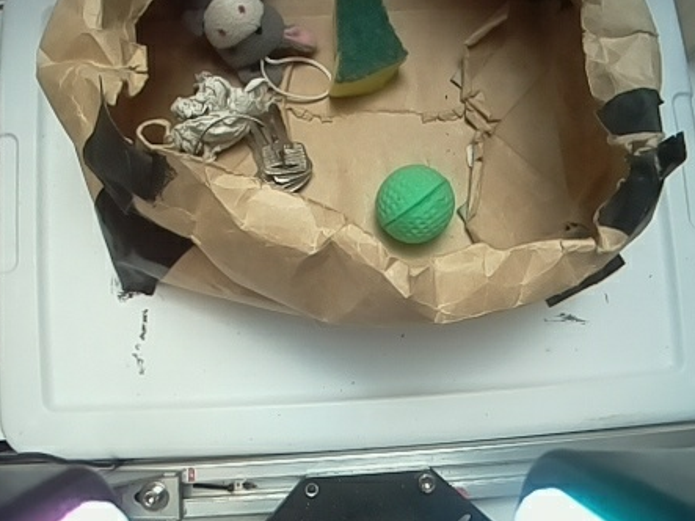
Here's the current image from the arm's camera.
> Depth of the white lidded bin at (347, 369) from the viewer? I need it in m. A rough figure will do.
Maybe 0.28 m.
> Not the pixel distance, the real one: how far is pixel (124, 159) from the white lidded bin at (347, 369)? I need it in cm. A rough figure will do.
Straight line: 16 cm.
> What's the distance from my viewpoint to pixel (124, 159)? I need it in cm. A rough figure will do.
Somewhere near 20 cm.
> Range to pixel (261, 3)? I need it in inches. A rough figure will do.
The depth is 11 in.
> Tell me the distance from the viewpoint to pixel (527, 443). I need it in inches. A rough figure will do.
It's 11 in away.
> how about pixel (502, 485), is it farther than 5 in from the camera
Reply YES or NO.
YES
